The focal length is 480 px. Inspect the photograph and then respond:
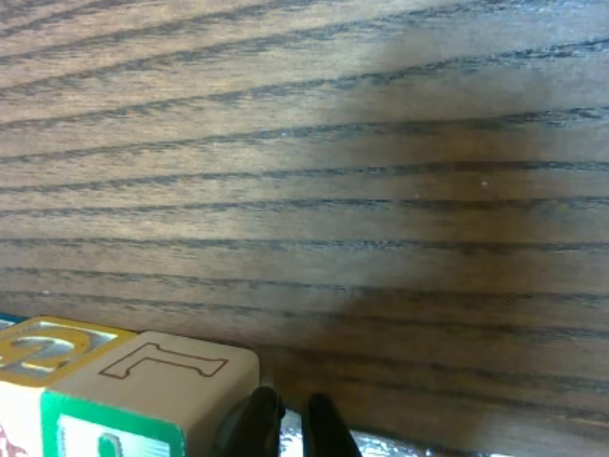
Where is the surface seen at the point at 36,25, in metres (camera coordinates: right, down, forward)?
(-0.060, -0.046, 0.108)

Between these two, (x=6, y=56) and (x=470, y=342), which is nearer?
(x=470, y=342)

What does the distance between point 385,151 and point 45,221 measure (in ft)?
0.272

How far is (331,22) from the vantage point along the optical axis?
3.49 inches

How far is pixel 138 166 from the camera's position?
0.345ft

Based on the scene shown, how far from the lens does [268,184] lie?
0.318ft

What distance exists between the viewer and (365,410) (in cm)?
9.7

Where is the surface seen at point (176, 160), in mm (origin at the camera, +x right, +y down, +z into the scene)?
(-27, -14, 102)

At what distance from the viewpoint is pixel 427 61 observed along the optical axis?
0.085m

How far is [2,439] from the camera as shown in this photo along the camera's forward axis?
0.288 feet

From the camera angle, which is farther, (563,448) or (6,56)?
(6,56)

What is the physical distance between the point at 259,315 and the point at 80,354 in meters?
0.038

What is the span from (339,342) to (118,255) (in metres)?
0.054

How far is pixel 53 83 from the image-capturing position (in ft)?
0.357

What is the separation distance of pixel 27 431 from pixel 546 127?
0.106 metres

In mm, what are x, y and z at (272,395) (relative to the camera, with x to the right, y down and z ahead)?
(-6, 31, 87)

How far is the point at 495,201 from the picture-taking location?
0.085 meters

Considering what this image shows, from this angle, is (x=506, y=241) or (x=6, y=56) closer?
(x=506, y=241)

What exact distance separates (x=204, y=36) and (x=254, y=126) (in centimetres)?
2.1

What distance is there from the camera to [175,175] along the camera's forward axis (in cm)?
10.3

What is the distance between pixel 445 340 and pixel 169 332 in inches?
2.39
